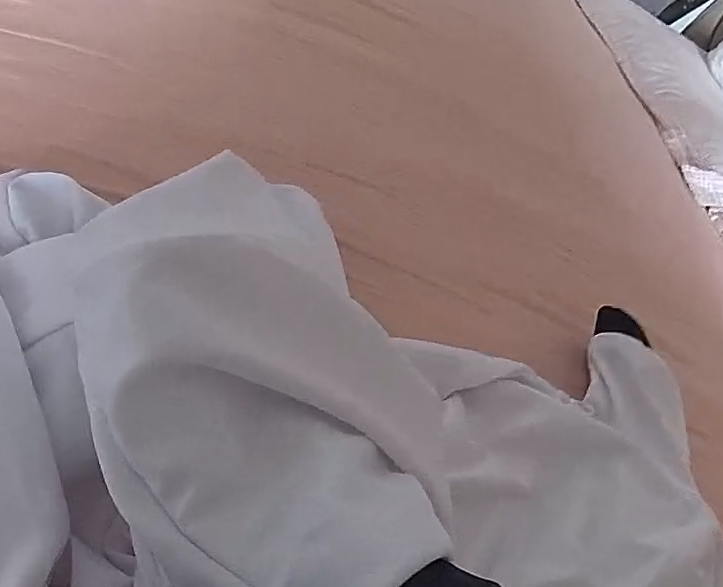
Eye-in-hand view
So how far away from us is the surface at (520,488) in this picture? In cm, please. Round it.
Estimated at 21cm.

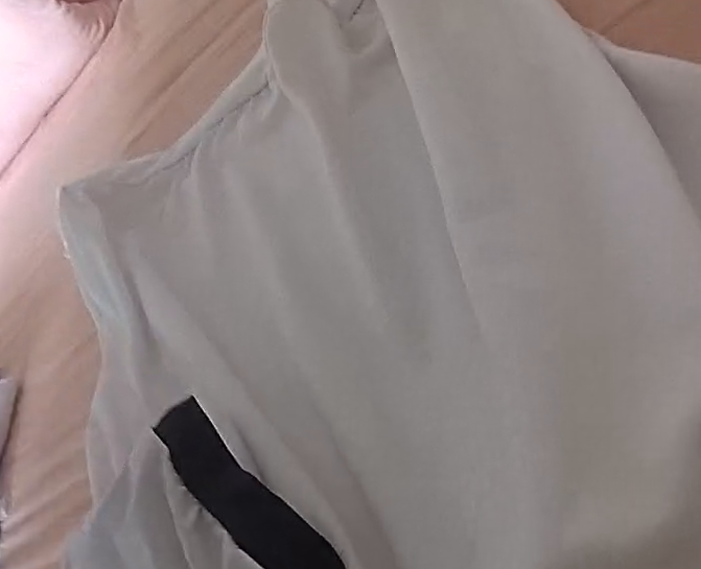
So how far away from us is the surface at (550,69) in this picture? In cm, please. Round it.
Estimated at 19cm.

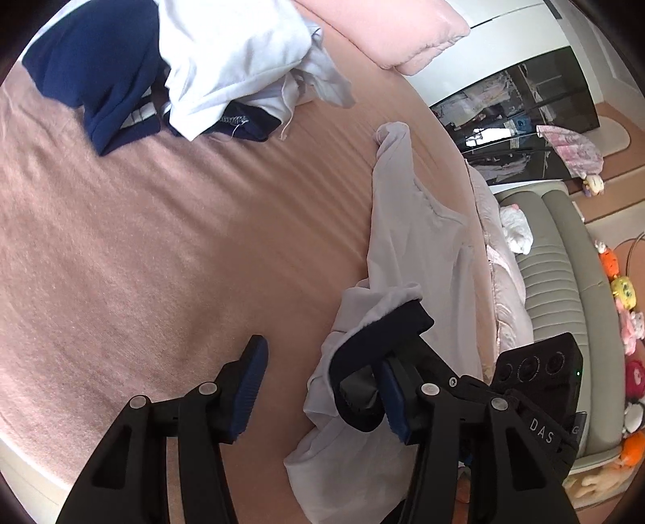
So how far away from us is the surface at (204,115) in this picture? In cm, please. Round it.
Estimated at 10cm.

